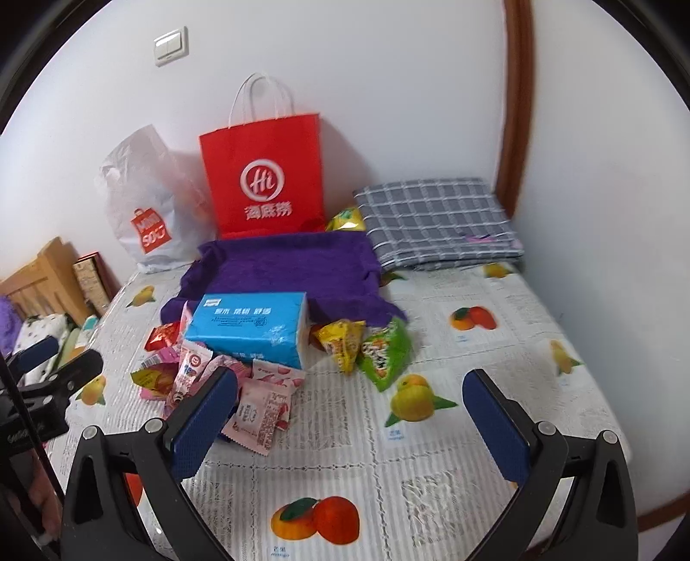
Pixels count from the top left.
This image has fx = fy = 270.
In real life, the one that is shorter in length out of the grey checked cloth seen at x=427, y=225 and the green snack packet seen at x=384, y=355 is the green snack packet.
Toward the yellow packet seen at x=341, y=338, the pink packet seen at x=250, y=427 must move in the image in this vertical direction: up.
The pink packet seen at x=250, y=427 sits, compared with the green snack packet seen at x=384, y=355, to the left in the photo.
With respect to the red paper bag seen at x=262, y=166, the green snack packet seen at x=384, y=355 is positioned to the right in the frame.
Since the grey checked cloth seen at x=427, y=225 won't move, the pink packet seen at x=250, y=427 must go to the right in the image to meet it.
depth from camera, the green snack packet seen at x=384, y=355 vs the red paper bag seen at x=262, y=166: closer
Vertical direction in the photo, the grey checked cloth seen at x=427, y=225 to the yellow packet seen at x=341, y=338: down.
